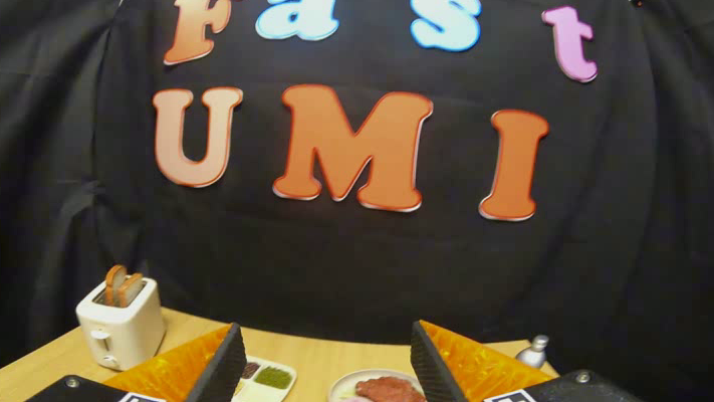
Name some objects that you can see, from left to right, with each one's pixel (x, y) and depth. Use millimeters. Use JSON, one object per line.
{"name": "white toaster", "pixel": [116, 338], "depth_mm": 444}
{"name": "orange letter", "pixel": [170, 105], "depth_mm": 861}
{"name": "orange letter", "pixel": [388, 140], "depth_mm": 761}
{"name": "orange letter", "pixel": [520, 132], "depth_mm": 699}
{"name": "pink letter", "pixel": [568, 32], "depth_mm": 628}

